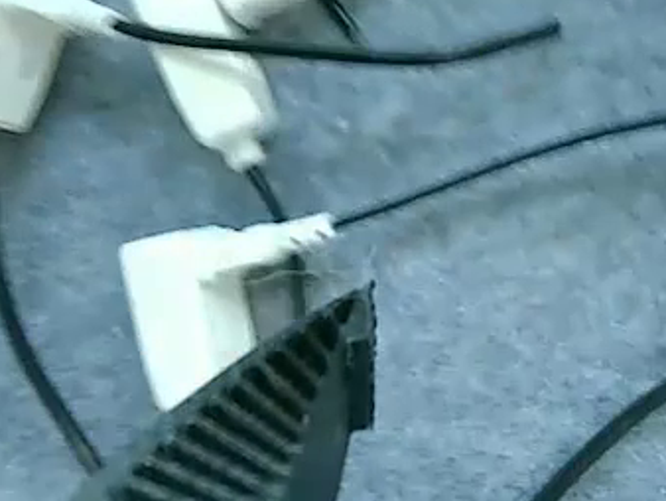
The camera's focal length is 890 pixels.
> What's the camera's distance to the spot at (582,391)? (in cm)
23.8cm.
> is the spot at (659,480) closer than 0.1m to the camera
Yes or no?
No.
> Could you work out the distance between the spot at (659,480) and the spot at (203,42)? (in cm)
16.6cm.
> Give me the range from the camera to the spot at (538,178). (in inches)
9.4in.
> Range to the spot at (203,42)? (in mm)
236mm.
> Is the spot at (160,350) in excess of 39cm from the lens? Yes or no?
No.
